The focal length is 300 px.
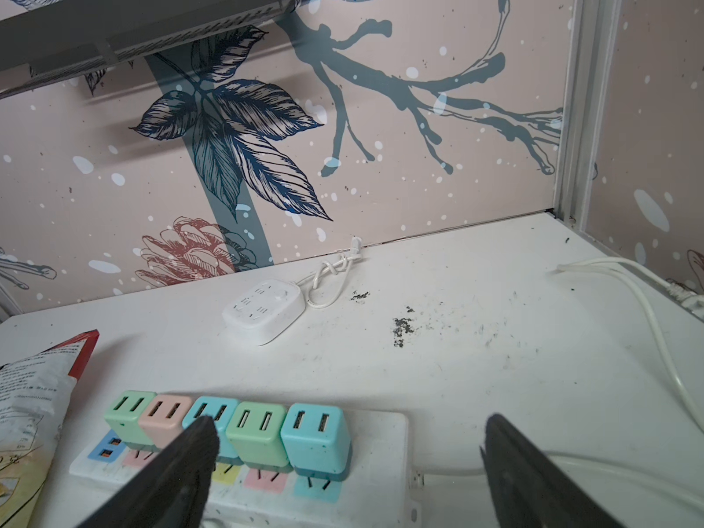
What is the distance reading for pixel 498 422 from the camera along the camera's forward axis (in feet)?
0.286

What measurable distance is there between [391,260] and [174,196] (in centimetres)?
43.2

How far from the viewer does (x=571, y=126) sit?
1.571 feet

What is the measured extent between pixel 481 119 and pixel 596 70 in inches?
6.21

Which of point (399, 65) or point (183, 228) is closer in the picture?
point (399, 65)

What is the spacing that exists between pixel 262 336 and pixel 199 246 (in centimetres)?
32.8

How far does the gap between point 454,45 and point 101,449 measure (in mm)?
636

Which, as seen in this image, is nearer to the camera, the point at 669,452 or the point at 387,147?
the point at 669,452

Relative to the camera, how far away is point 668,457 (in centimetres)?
20.8

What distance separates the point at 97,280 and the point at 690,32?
1007 mm

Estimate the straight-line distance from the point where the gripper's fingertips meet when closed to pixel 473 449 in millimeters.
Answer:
194

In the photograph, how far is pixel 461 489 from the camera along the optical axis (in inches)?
8.55

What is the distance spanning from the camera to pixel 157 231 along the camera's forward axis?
0.601 meters

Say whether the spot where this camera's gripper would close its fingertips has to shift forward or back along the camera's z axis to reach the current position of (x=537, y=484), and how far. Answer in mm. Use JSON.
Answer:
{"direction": "back", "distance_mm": 28}

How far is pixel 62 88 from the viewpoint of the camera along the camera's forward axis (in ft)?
1.596

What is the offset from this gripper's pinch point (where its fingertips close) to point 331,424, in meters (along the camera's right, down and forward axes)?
(-0.012, 0.050, 0.102)

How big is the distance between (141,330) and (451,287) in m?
0.496

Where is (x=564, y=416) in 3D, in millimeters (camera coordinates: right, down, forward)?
(173, 116, 244)

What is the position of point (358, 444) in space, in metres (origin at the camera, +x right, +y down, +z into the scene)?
(0.005, 0.129, 0.228)

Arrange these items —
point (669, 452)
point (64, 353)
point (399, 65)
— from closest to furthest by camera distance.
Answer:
point (669, 452) < point (64, 353) < point (399, 65)

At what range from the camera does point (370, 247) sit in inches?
21.64

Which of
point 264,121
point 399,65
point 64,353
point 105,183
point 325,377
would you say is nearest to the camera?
point 325,377

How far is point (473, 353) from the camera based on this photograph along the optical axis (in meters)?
0.313

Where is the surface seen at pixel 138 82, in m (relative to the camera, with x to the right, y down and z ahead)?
(-0.353, -0.282, 0.483)

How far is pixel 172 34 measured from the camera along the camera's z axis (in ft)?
1.059

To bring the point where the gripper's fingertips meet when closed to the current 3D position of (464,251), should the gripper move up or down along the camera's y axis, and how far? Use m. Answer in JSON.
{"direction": "up", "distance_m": 0.069}

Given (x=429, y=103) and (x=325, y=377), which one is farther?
(x=429, y=103)
